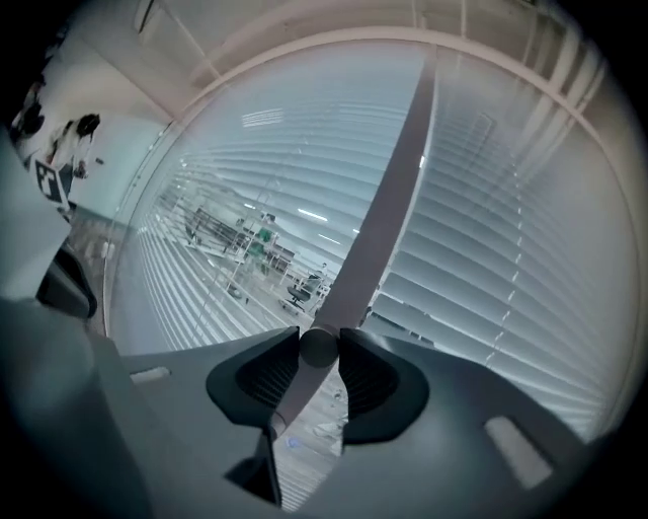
Find the distance between the surface at x=291, y=126 and the camera.

approximately 25.6 cm

Find the distance between the round knob at x=319, y=348 and the camera.

approximately 10.1 cm

Find the distance between the surface at x=270, y=155 and the camera.

approximately 24.5 cm

